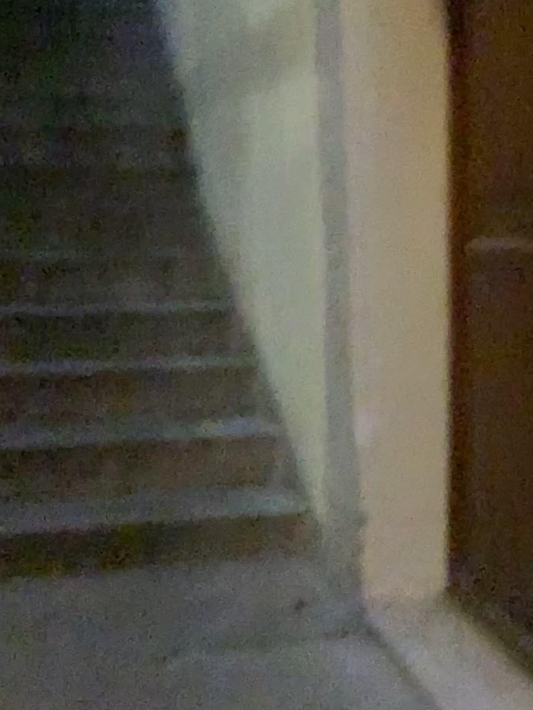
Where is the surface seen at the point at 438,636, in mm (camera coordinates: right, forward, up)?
(387, 2843, -634)

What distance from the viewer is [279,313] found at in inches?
153

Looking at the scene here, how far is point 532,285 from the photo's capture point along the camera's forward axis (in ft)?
8.78

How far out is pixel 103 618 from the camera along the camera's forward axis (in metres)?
3.03

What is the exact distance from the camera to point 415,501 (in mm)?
3099

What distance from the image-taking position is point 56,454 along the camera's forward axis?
382cm

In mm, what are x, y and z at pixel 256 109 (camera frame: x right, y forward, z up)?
(-33, 4057, 793)

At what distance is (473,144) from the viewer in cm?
306

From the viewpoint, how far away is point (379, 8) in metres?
2.94

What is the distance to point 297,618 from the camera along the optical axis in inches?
118

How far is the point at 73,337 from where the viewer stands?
4356 mm

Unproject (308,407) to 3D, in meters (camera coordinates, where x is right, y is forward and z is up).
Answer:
(0.12, 3.65, -0.15)
